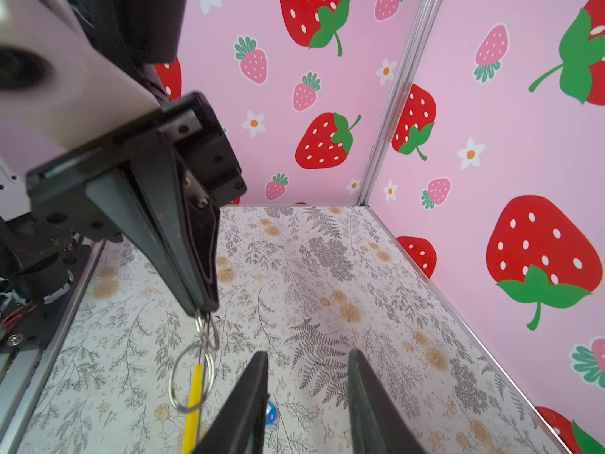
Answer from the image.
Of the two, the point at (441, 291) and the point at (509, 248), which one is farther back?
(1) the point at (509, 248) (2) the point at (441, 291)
2
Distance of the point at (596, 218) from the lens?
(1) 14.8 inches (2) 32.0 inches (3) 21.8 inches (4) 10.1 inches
1
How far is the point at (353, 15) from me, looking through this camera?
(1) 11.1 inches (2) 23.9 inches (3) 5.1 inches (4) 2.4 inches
2
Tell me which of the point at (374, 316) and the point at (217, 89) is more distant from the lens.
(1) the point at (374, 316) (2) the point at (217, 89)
2
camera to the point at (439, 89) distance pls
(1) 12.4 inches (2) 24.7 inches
2
